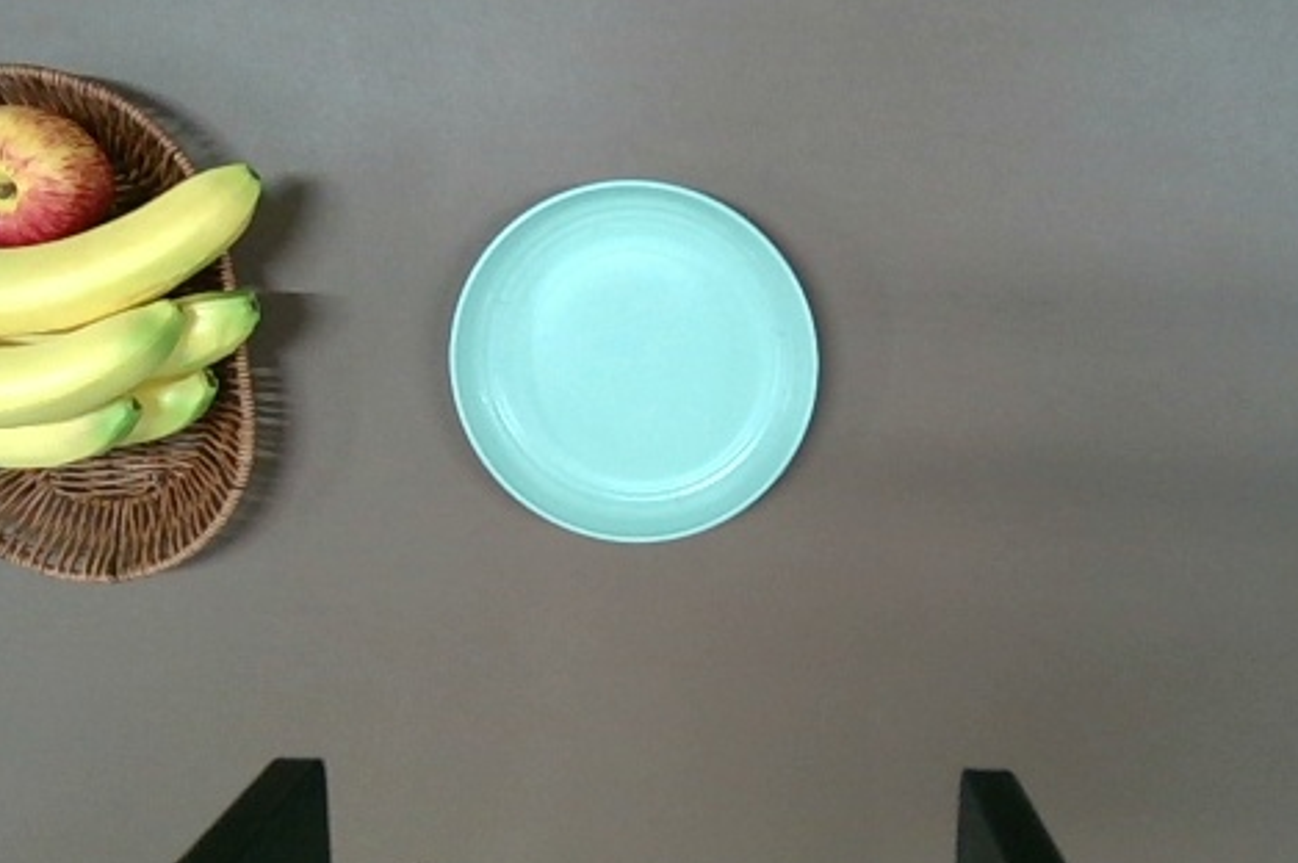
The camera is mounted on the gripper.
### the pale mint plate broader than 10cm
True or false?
true

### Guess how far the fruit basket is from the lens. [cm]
51.3cm

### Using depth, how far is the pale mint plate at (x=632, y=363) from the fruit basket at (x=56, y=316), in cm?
28.5cm

